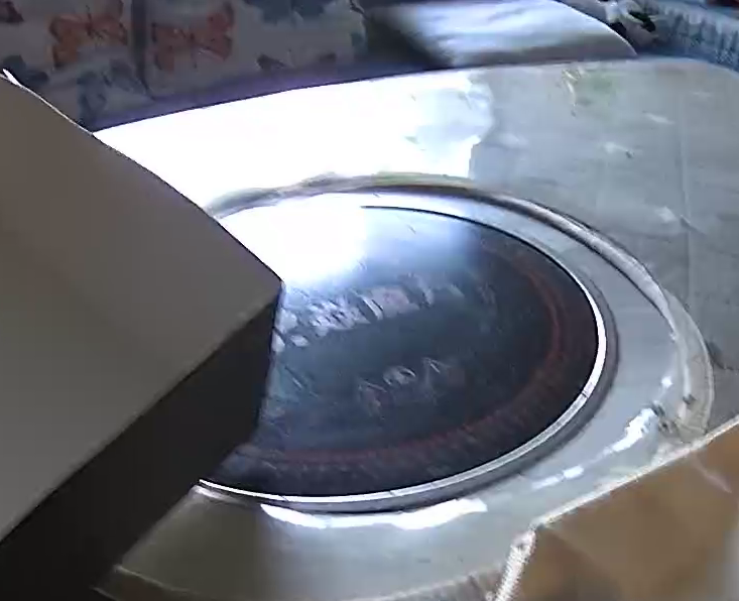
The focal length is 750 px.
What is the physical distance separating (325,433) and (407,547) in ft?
0.207

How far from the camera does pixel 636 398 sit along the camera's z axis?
28.2 cm

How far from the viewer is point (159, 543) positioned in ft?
0.745

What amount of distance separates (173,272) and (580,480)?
0.155 metres

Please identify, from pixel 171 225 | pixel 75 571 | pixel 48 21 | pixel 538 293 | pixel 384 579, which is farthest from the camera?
pixel 48 21

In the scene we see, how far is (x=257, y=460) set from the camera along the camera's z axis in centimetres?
26.2

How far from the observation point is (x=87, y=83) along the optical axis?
5.620 ft

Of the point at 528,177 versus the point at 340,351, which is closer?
the point at 340,351

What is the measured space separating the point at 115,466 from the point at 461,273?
0.739ft

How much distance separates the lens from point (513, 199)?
0.438 metres

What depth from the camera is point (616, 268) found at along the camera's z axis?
37.4 centimetres

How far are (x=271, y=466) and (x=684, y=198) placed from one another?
1.067 feet

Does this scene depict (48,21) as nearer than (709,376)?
No

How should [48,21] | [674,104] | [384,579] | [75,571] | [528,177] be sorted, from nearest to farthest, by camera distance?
[75,571] < [384,579] < [528,177] < [674,104] < [48,21]

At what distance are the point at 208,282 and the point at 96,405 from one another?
2.28 inches

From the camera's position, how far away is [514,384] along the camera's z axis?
0.293m

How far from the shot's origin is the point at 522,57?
1.803 metres

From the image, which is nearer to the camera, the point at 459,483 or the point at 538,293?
the point at 459,483

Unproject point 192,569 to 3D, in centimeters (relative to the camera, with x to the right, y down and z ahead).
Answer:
(-5.7, 7.9, 21.8)

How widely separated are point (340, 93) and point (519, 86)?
0.160m

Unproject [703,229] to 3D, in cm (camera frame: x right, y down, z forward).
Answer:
(19.1, -4.7, 40.9)

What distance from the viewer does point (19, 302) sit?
27.7 cm

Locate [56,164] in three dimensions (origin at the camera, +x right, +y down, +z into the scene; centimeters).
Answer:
(-12.2, -5.5, 27.1)
